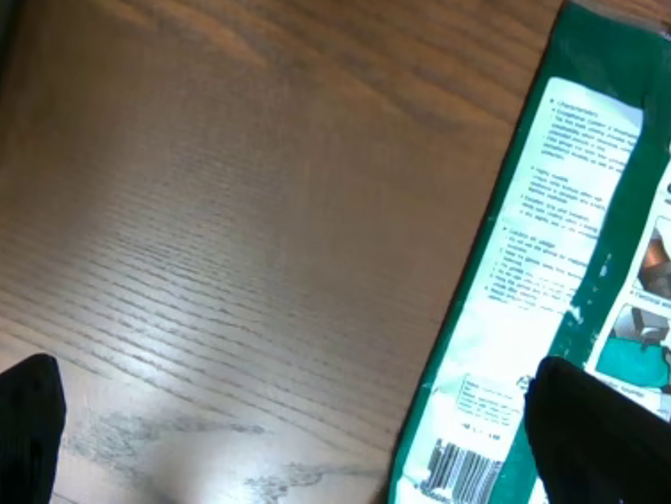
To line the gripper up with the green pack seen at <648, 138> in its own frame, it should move 18.1 cm to the right and 3.5 cm down.
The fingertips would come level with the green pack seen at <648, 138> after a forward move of 20.1 cm.
